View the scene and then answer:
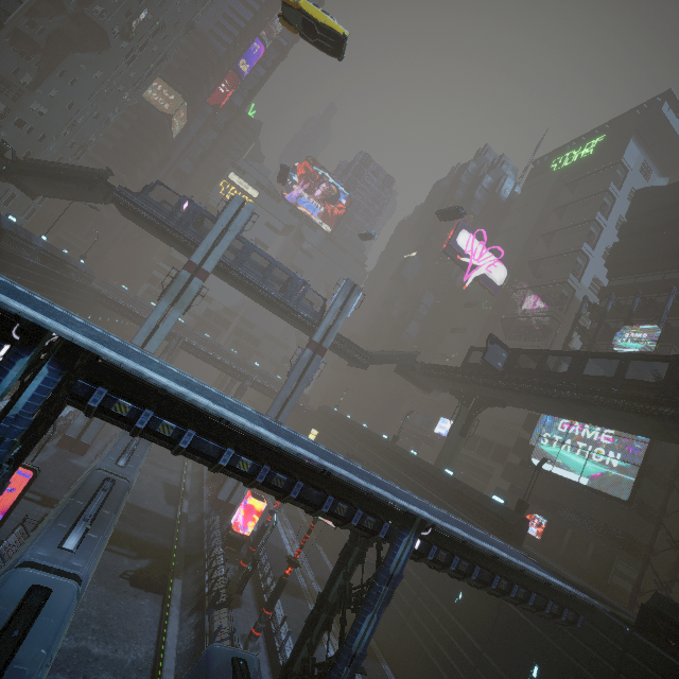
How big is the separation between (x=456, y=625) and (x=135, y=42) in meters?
77.2

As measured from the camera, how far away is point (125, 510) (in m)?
27.1

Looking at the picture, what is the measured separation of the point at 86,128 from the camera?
52.1 m

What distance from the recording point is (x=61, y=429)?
29688mm

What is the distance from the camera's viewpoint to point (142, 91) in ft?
201

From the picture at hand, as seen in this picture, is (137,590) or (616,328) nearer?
(137,590)

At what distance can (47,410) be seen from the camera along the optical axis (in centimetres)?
1113

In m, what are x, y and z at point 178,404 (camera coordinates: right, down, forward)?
(-4.76, 1.93, 10.05)

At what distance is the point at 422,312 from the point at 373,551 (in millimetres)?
55469

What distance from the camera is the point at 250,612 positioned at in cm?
2212

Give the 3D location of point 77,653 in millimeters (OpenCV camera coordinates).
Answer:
(-11765, 14104, 15273)

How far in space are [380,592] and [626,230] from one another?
163 feet

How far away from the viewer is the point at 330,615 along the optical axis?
14945mm

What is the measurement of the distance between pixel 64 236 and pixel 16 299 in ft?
253

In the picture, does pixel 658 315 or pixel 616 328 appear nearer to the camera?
pixel 658 315

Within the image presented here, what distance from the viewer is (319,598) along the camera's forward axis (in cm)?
1486

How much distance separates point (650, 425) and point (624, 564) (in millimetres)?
12767

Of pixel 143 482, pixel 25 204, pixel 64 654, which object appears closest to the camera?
pixel 64 654

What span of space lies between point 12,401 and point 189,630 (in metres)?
16.8

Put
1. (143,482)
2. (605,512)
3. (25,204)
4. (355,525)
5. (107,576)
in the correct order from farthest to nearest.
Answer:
1. (25,204)
2. (143,482)
3. (605,512)
4. (107,576)
5. (355,525)

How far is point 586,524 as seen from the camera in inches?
1179

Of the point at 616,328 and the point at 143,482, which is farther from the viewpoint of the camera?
the point at 616,328

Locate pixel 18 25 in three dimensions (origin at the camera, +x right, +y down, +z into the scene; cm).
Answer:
(-4192, -4095, 4434)
